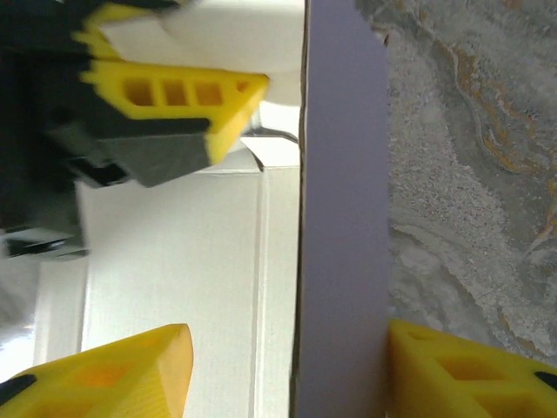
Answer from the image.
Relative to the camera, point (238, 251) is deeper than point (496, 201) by 4.2cm.
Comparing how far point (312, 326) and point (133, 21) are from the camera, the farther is point (133, 21).
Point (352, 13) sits 8.9cm from the camera.
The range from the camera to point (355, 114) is 8.7cm.
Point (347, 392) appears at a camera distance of 7.6cm.
